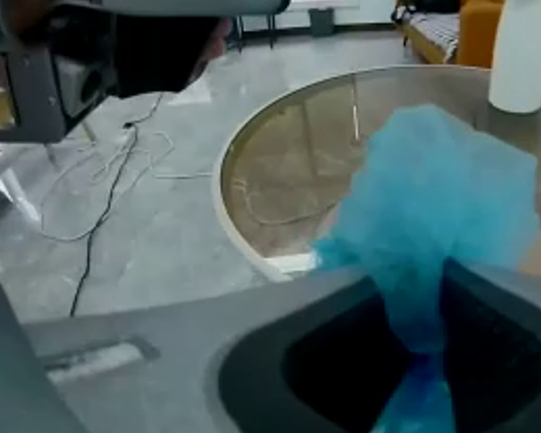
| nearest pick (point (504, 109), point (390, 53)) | Point (504, 109). |
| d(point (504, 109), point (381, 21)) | 3.31 metres. |
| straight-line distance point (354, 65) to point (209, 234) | 1.74 metres. |
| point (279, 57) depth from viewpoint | 2.57 metres. |
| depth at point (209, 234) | 1.06 metres. |
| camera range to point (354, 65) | 2.13 metres. |
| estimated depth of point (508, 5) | 0.28 metres. |
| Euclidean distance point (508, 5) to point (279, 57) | 2.53 metres. |
